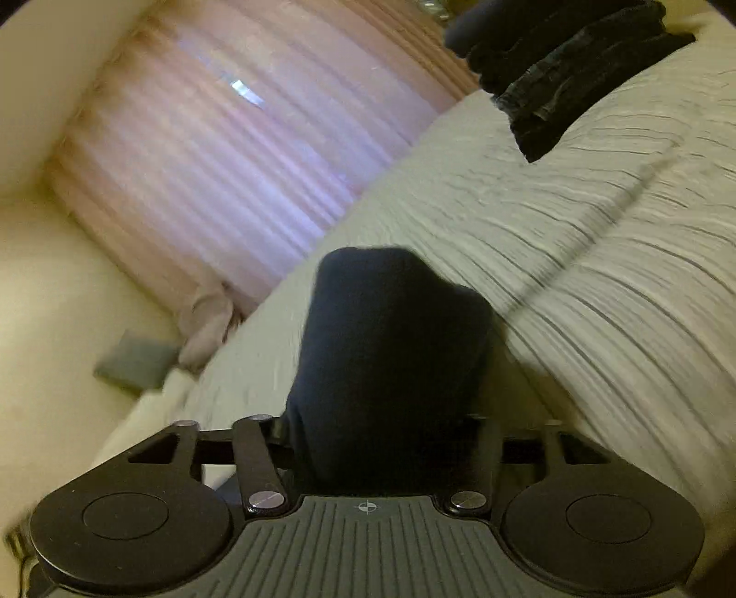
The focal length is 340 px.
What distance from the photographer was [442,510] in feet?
0.180

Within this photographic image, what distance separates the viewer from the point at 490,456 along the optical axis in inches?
2.85

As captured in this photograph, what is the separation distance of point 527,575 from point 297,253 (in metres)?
1.977

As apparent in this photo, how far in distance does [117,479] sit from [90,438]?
1617mm

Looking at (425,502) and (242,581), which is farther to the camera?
(425,502)

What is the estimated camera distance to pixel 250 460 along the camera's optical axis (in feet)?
0.233

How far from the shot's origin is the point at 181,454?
6.8 cm

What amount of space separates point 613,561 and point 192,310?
220.4 centimetres

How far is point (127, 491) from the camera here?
48 mm

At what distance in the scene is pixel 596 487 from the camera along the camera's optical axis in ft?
0.174

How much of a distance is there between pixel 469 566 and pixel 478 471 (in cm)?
2.6

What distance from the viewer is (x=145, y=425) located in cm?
115.5

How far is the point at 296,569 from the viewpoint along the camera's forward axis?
41 millimetres

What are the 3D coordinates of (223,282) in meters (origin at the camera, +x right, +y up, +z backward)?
(-0.898, 0.236, -1.942)

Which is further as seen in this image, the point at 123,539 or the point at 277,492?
the point at 277,492

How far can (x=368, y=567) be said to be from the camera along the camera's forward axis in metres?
0.043

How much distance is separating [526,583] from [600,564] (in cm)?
1.4

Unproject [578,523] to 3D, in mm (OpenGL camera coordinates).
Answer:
(39, -38, -47)

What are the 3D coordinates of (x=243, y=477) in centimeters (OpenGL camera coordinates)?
(-2.7, -3.3, -6.4)

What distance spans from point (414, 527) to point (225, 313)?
6.693 ft

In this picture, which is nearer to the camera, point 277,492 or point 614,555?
point 614,555
